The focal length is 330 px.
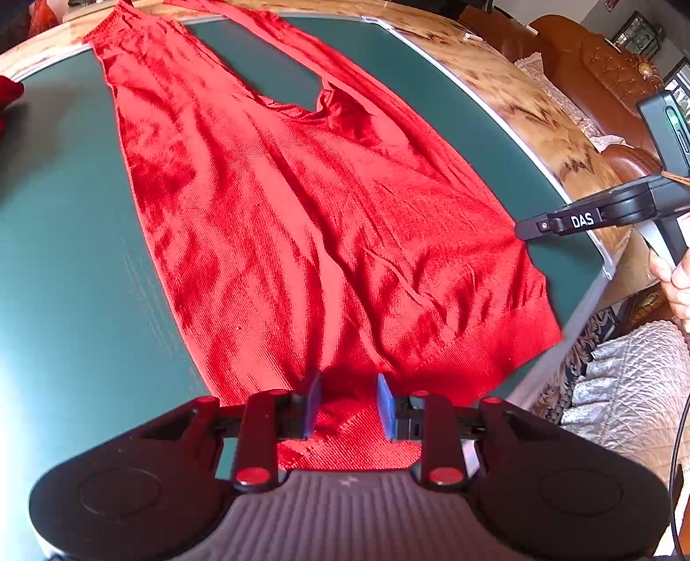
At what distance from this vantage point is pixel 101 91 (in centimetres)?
19.7

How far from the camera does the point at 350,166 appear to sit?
8.78 inches

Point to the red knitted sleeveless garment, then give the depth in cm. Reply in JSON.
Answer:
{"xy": [303, 214], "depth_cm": 18.8}

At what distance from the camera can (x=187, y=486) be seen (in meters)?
0.05

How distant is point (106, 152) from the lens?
0.17 metres

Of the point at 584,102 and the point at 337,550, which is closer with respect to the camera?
the point at 337,550

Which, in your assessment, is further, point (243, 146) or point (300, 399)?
point (243, 146)

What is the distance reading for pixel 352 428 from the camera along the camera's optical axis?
14.0cm

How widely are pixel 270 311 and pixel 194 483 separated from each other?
0.11 m

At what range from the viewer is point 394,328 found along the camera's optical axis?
167 millimetres

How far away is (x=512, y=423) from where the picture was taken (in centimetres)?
7.8

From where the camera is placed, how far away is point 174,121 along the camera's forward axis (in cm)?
20.0

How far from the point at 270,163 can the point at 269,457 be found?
7.20 inches

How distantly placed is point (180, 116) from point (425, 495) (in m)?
0.26

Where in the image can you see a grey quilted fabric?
(631, 391)

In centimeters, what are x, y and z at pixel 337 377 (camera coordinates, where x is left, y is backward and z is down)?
(0.3, -14.7, 4.4)

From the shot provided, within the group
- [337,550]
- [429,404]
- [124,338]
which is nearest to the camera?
[337,550]

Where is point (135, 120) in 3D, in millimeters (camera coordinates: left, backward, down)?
(156, -192, -122)

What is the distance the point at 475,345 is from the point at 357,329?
7.7cm
